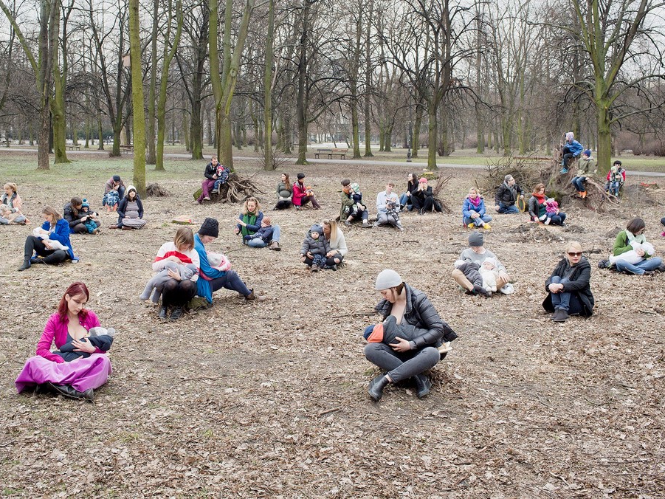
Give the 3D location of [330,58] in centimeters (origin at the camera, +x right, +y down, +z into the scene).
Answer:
(-12, -943, 3332)

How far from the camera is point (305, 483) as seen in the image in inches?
166

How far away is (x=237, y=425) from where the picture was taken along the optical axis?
5.00 m

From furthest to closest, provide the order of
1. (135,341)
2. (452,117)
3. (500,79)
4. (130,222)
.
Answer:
(500,79) → (452,117) → (130,222) → (135,341)

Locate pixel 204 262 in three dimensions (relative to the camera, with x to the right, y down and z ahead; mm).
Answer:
(-1522, 153, 7912)

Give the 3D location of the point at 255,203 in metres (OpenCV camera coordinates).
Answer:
(-1.41, -0.84, 12.27)

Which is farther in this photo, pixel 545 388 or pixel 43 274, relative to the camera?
pixel 43 274

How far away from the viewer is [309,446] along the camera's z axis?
15.4ft

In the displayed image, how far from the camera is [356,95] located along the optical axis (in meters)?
35.4

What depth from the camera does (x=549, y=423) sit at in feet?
16.9

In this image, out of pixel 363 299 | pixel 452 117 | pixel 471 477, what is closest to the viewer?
pixel 471 477

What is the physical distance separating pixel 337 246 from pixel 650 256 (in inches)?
186

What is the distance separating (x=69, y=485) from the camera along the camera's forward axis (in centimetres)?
406

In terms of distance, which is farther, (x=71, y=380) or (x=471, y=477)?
(x=71, y=380)

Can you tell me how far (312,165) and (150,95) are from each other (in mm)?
9519

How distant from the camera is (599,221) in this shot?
53.9 feet

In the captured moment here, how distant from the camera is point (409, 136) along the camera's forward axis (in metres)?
51.1

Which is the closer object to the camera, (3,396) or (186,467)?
(186,467)

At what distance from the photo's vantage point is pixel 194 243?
782 cm

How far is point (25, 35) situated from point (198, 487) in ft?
154

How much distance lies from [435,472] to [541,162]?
61.8 ft

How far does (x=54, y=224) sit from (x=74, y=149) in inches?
1981

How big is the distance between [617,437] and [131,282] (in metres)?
6.67
